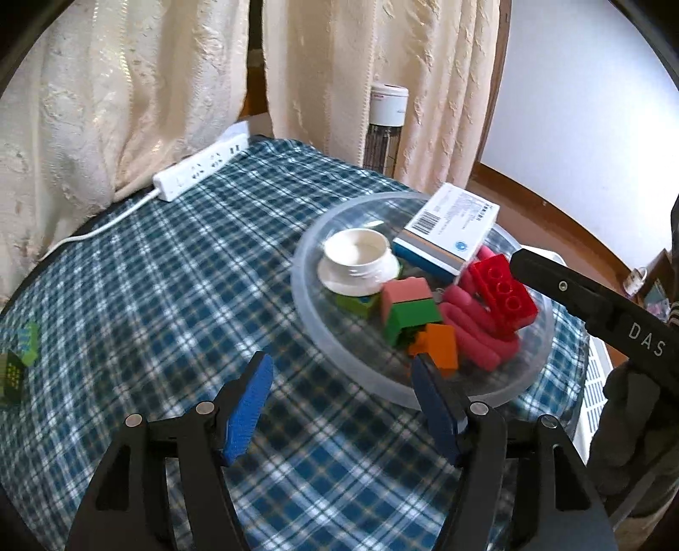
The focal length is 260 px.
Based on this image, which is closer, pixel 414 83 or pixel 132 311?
pixel 132 311

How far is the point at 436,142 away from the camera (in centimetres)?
98.5

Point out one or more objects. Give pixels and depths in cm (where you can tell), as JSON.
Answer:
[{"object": "red brick", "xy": [503, 292], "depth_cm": 17.6}, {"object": "white medicine box", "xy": [450, 232], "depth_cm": 20.9}, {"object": "orange brick", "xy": [439, 345], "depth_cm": 15.3}, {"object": "white bottle", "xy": [359, 260], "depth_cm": 20.1}, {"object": "white power strip", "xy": [199, 167], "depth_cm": 33.5}, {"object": "clear plastic bowl", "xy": [315, 335]}]

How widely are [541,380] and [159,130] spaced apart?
23.56 inches

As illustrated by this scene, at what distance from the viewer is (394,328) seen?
0.172 metres

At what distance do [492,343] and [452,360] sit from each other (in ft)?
0.169

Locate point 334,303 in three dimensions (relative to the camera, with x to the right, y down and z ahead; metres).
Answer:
(-0.005, 0.013, 0.210)

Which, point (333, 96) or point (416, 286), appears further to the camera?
point (333, 96)

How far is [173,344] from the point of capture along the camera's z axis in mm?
175

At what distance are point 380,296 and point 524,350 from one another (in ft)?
0.445

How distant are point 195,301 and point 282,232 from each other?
0.367 feet

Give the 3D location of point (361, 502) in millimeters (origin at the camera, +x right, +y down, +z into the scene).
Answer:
(12, 128, 115)

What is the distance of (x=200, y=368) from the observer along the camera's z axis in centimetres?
16.6

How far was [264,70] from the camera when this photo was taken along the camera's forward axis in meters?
0.350

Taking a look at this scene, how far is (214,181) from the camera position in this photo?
13.48 inches

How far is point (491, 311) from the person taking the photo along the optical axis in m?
0.177

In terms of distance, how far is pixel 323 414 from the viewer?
152mm

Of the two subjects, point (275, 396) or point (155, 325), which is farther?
point (155, 325)
